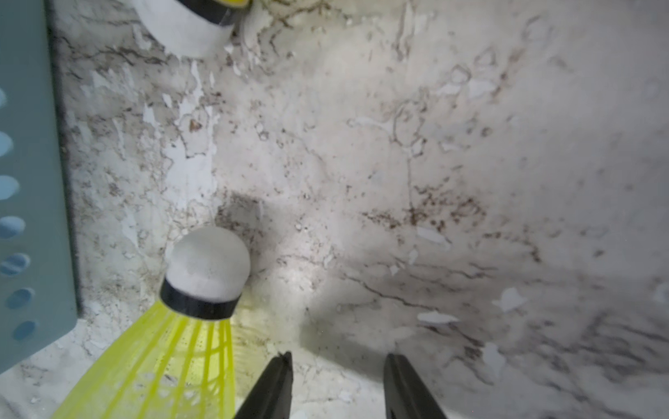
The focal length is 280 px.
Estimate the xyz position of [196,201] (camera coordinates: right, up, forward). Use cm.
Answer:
(-5.3, 0.3, 10.6)

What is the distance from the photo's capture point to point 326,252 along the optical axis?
3.77 inches

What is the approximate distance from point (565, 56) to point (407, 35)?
0.04 meters

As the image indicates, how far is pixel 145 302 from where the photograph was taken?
126 mm

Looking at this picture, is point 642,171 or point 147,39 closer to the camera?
point 642,171

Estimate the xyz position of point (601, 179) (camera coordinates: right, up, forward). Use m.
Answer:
(0.068, 0.007, 0.071)

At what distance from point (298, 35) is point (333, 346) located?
0.10 metres

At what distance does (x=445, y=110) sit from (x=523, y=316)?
0.200ft

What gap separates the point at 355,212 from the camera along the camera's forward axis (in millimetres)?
90

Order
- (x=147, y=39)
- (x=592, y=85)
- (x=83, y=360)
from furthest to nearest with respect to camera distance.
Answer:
(x=83, y=360) → (x=147, y=39) → (x=592, y=85)

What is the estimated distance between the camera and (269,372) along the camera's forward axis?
0.08 meters

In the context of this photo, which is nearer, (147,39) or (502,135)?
(502,135)

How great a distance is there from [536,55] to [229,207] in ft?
0.33

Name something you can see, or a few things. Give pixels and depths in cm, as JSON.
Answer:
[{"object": "shuttlecock", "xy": [173, 339], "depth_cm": 8.4}]

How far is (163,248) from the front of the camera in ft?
0.38

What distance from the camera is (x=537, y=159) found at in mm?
74

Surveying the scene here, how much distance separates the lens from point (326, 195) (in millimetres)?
92

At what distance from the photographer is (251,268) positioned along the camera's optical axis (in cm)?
10.6
